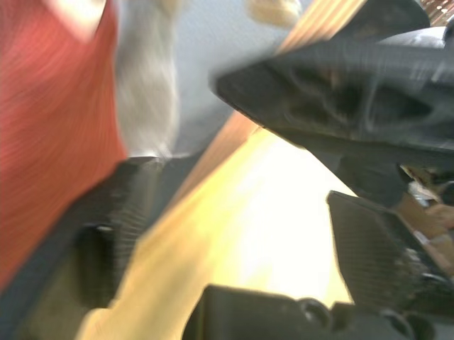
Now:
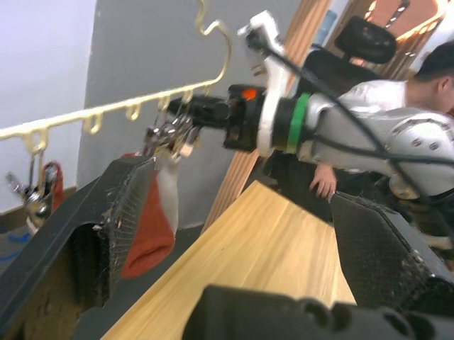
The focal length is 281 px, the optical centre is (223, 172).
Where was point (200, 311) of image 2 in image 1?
on the gripper
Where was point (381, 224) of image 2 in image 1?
on the gripper
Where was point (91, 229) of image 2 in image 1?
on the gripper
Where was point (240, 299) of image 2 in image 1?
on the gripper
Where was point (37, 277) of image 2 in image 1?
on the gripper
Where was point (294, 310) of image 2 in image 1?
on the gripper
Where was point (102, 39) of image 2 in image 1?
out of view
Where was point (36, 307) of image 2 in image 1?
on the gripper
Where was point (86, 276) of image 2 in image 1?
on the gripper
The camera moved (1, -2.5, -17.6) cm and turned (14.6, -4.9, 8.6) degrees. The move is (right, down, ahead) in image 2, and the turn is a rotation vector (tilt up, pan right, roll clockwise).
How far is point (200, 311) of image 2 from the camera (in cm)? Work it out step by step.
In image 1: it moves with the camera, so can't triangulate
Depth ~ 4.8 cm
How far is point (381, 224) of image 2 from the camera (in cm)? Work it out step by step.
In image 1: it moves with the camera, so can't triangulate
Depth ~ 7.8 cm
